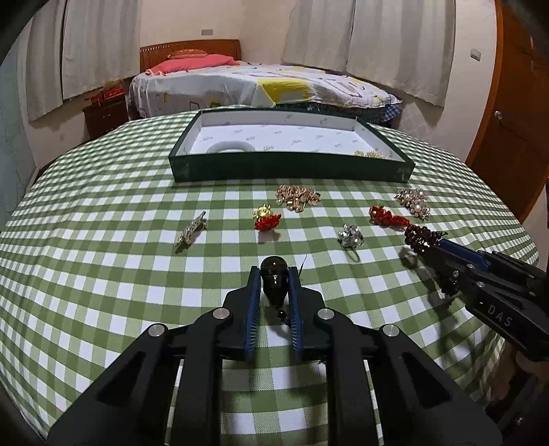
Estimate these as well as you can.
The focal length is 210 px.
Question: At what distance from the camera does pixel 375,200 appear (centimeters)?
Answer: About 23.3 cm

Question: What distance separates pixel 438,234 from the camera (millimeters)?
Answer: About 151 mm

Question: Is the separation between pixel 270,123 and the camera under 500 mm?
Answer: Yep

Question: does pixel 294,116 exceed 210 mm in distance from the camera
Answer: Yep

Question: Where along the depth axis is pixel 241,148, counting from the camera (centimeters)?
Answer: About 29.1 cm

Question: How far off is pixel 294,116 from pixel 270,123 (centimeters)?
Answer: About 5.0 cm

